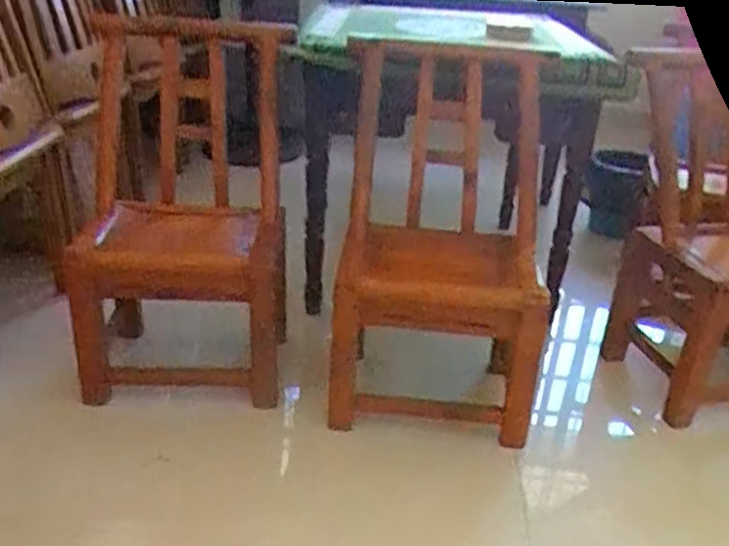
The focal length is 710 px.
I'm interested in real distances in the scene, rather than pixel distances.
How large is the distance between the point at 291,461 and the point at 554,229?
0.797m

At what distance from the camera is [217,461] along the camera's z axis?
1.501m

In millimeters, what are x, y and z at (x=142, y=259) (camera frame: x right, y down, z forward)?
(-392, -23, 1263)

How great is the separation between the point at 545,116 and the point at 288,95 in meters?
0.678

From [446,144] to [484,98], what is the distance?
13.3cm

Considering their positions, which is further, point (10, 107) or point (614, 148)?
point (614, 148)

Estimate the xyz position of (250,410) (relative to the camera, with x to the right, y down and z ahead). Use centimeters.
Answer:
(-23.2, 28.0, 145.6)

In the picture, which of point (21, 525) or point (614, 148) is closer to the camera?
point (21, 525)

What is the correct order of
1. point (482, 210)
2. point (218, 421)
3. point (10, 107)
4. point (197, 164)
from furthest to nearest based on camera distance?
point (197, 164)
point (482, 210)
point (218, 421)
point (10, 107)

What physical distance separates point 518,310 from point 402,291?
207 millimetres

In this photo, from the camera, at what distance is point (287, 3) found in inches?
84.31

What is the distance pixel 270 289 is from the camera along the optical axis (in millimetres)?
1390

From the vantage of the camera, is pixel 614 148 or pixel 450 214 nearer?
pixel 450 214

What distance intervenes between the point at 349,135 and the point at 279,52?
16.18 inches

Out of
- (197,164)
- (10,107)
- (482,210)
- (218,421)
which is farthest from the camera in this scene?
(197,164)

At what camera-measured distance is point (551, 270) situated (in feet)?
5.720

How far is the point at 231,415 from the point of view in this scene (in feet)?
4.785

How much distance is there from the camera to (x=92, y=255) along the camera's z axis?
126.8 cm

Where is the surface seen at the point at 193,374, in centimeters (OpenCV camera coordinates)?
(-33.9, 20.1, 141.8)

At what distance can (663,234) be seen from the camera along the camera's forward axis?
4.839 ft

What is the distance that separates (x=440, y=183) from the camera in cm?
141.1

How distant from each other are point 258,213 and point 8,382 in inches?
24.67

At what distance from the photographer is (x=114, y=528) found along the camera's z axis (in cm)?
146.9
